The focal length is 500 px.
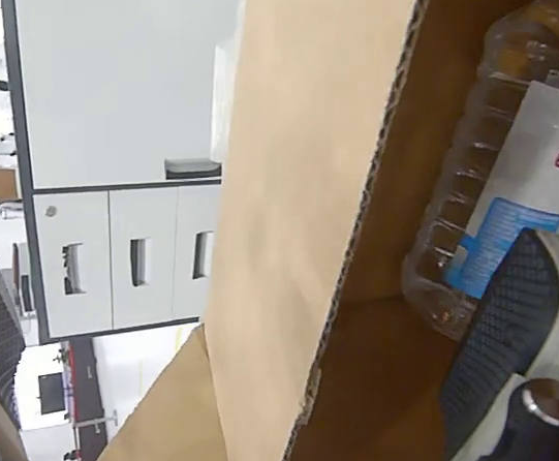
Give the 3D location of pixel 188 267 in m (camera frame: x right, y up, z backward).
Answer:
(-0.190, -0.090, -1.007)

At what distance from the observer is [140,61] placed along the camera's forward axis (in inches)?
30.87

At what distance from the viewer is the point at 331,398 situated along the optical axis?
0.223m

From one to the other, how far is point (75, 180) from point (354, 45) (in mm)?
812

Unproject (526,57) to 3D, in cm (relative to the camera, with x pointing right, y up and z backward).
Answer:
(9.5, 6.5, -19.5)

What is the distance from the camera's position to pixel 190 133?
0.873m

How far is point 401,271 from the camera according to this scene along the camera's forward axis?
0.273m

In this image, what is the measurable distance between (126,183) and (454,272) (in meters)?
0.726

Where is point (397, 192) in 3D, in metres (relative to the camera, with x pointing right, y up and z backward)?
(0.056, 0.015, -0.251)

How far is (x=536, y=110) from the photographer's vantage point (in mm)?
193

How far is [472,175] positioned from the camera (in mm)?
226

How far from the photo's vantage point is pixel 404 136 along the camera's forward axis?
0.237 m

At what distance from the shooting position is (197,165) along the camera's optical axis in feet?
2.969

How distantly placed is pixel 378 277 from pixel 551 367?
196 mm

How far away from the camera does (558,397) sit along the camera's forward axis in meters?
0.072
